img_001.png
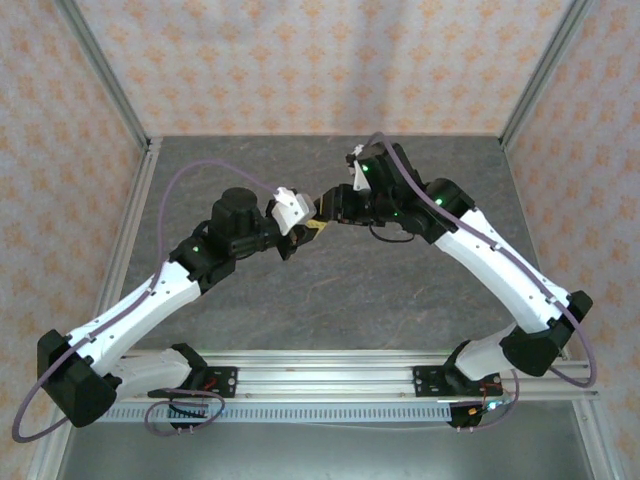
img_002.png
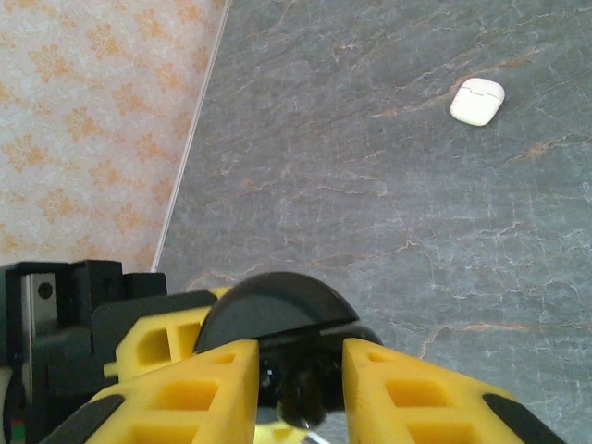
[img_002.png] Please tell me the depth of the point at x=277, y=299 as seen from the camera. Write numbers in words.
nine centimetres
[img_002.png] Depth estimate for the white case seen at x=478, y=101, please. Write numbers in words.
thirty-seven centimetres
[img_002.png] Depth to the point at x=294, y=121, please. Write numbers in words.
fifty-three centimetres
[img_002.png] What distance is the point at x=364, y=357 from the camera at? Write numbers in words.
eight centimetres
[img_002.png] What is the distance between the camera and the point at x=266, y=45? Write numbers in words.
sixty centimetres
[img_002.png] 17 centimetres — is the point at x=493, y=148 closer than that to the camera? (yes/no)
no
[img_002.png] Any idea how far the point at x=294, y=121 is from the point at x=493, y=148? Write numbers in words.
twenty-seven centimetres
